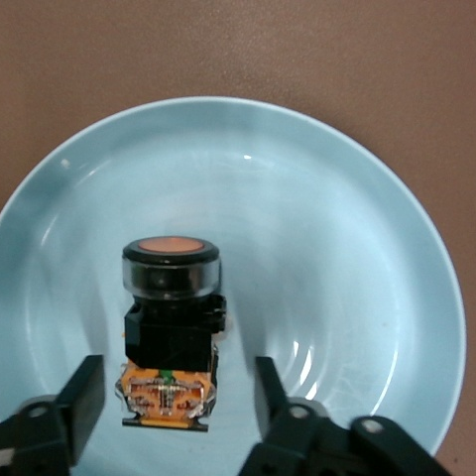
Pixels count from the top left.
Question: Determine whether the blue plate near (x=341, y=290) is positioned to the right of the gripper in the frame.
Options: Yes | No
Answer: Yes

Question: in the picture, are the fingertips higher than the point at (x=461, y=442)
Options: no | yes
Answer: yes

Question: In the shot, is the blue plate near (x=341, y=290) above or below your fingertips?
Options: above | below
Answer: above

